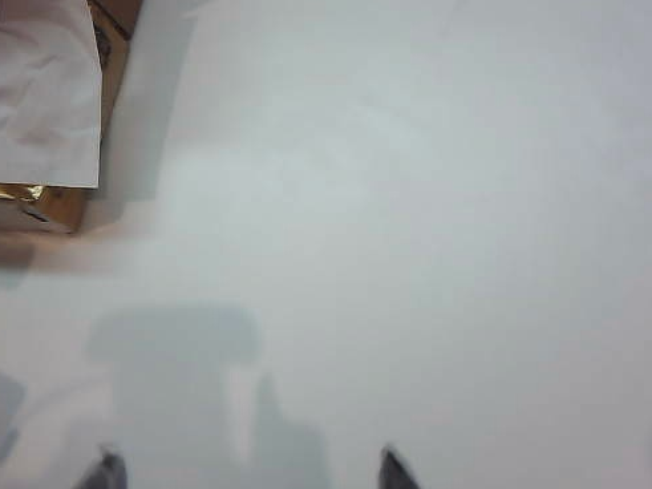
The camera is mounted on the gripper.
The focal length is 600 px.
Operator: Need depth of the surface at (412, 417) from the camera.
A: 291 mm B: 1338 mm C: 624 mm
Robot: A
Operator: Need depth of the surface at (563, 286) from the camera.
A: 292 mm B: 622 mm
Robot: A
Operator: Need depth of the surface at (152, 117) from the camera.
A: 590 mm B: 250 mm C: 162 mm D: 384 mm
Robot: D
Operator: Need depth of the surface at (355, 57) from the camera.
A: 360 mm B: 169 mm C: 1634 mm D: 767 mm
Robot: A
Operator: Need depth of the surface at (538, 384) from the camera.
A: 282 mm B: 164 mm
Robot: A
Operator: Need depth of the surface at (361, 371) from the camera.
A: 169 mm B: 543 mm C: 974 mm D: 303 mm
Robot: D
Operator: How much is the distance from the surface at (361, 371) to the surface at (355, 57)?
A: 312 mm B: 184 mm
Robot: B
Operator: Camera-to-surface at (630, 16) range?
A: 210 mm B: 506 mm C: 135 mm D: 326 mm
Robot: D
